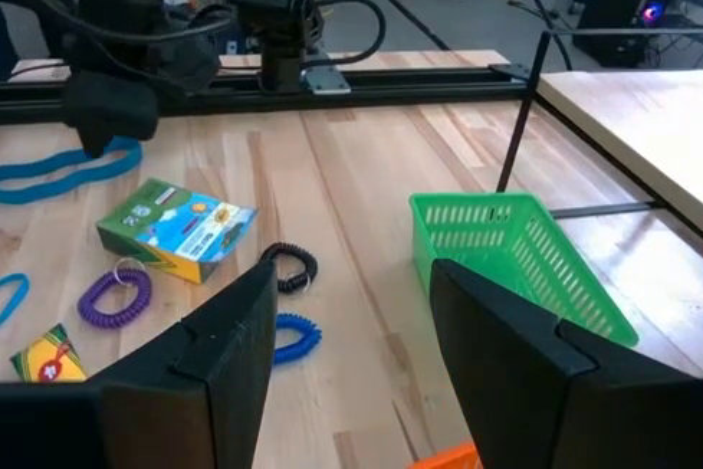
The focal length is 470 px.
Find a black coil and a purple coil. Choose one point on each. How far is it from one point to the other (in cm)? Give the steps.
Black coil: at (291, 284), depth ≈ 36.7 cm
Purple coil: at (135, 276), depth ≈ 36.2 cm
Gap across the image ≈ 12.0 cm
Depth gap = 36.7 - 36.2 = 0.5 cm
Distance = √(gap across the image² + depth gap²) = √(12.0² + 0.5²) = 12.0 cm
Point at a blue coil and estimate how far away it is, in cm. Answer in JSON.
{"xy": [295, 351], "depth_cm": 32.1}
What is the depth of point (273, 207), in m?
0.451
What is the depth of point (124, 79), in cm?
35.1
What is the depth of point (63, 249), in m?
0.390
